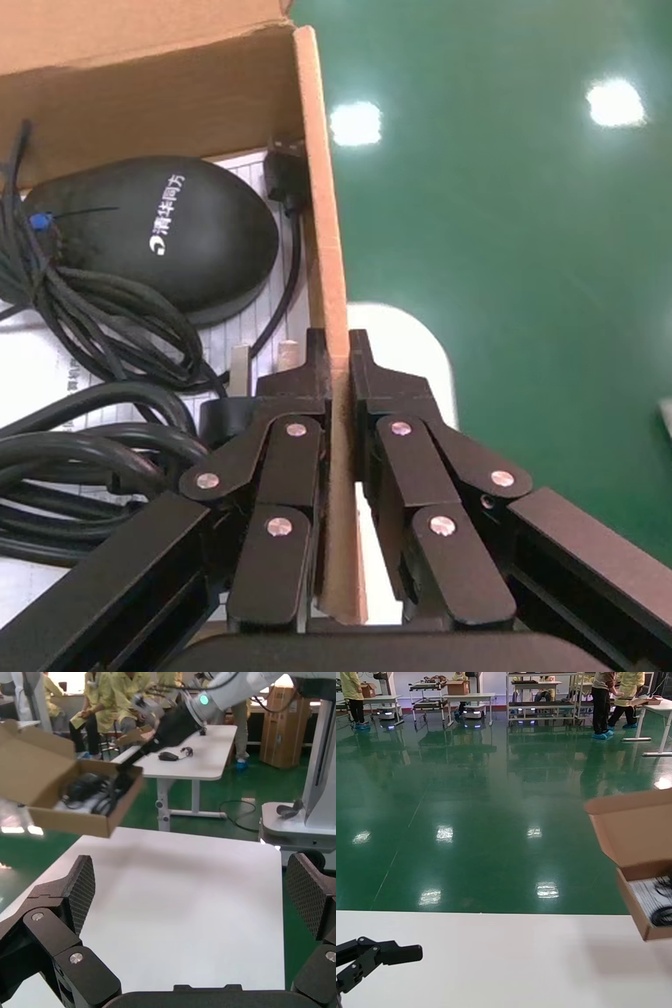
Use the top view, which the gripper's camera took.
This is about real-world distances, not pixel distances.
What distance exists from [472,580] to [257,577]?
0.027 meters

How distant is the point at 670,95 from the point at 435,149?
506 millimetres

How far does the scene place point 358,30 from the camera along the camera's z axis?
137.4 centimetres

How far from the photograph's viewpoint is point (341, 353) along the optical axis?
14.5 cm

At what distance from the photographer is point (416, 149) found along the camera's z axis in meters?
1.230

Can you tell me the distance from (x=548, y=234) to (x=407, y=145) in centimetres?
33.0

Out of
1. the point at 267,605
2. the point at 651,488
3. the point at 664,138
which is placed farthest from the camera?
the point at 664,138

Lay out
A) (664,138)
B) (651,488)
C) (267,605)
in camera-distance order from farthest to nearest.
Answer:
(664,138) > (651,488) > (267,605)

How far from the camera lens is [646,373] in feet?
3.368

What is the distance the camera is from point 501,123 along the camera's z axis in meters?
1.258

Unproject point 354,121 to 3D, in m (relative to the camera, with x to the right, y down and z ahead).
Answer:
(0.037, -0.442, 1.265)

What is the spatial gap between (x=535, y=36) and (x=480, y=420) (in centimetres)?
89.5

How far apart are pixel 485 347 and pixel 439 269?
6.65 inches

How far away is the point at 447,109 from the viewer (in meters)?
1.273

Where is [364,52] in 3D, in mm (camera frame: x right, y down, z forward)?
(61, -621, 1344)

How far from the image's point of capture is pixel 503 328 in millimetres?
1065

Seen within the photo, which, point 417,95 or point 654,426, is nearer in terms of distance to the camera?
point 654,426

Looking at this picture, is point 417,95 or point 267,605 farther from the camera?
point 417,95

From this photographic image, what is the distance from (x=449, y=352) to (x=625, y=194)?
0.481 m

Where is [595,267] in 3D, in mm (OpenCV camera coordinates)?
(463, -124, 1116)

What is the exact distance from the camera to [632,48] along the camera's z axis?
1.343m

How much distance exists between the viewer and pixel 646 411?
997mm
